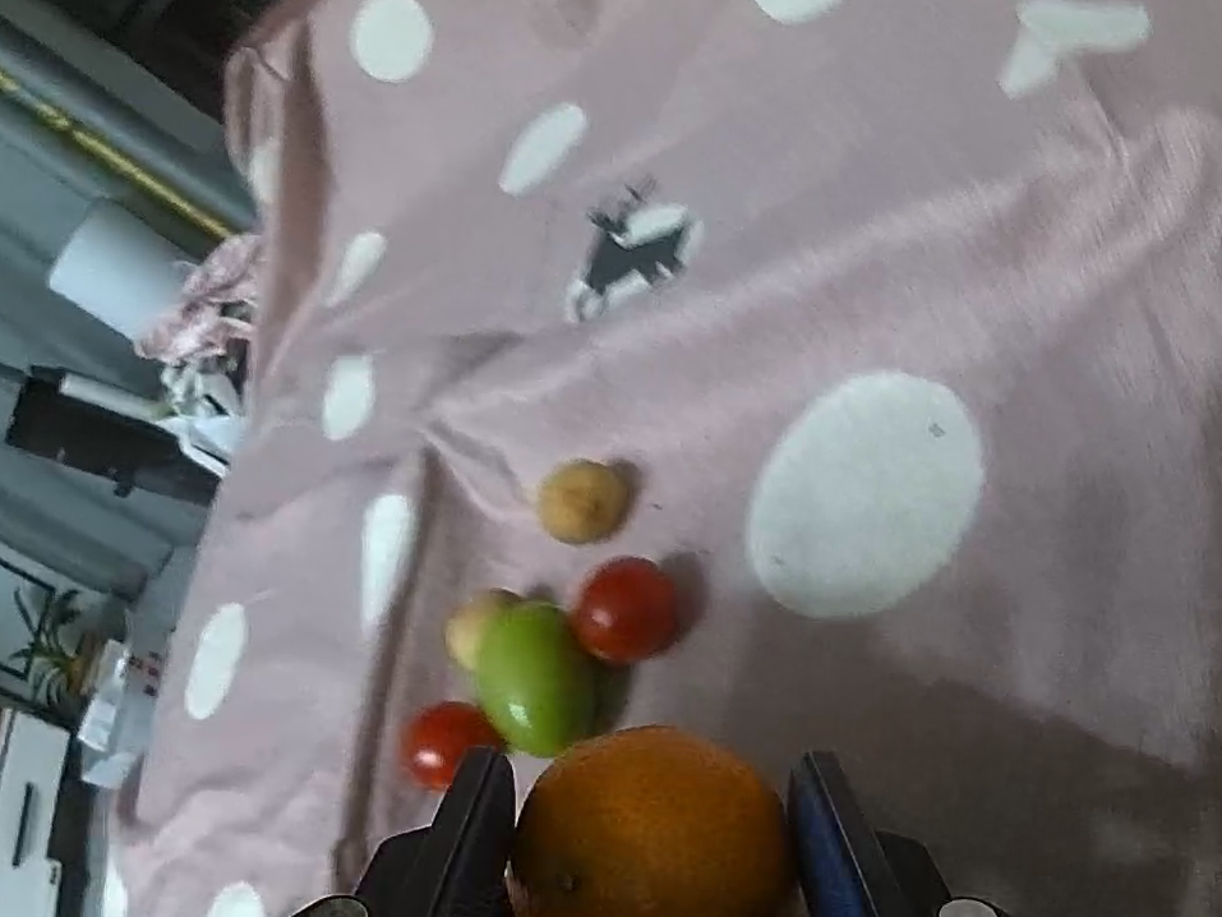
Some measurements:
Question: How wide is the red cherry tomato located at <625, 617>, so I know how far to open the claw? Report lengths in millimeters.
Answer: Approximately 28 millimeters

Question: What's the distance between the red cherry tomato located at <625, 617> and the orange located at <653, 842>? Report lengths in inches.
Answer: Approximately 4.2 inches

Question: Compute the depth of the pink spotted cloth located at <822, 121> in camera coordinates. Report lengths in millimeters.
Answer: Approximately 270 millimeters

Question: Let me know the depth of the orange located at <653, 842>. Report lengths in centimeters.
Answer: Approximately 10.0 centimeters

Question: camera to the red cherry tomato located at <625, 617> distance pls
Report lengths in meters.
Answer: Approximately 0.203 meters

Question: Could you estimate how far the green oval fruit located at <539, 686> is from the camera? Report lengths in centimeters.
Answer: Approximately 20.3 centimeters

